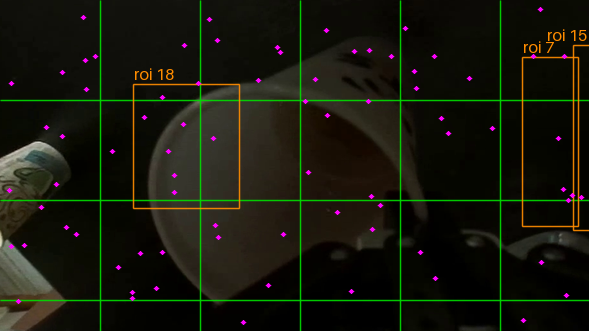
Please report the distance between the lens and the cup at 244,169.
0.218 metres

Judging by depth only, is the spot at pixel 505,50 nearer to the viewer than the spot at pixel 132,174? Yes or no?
yes

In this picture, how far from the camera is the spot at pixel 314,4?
0.357 metres

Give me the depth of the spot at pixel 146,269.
0.606 metres

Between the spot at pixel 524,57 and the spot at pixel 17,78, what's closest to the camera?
the spot at pixel 524,57

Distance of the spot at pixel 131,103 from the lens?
0.492 metres

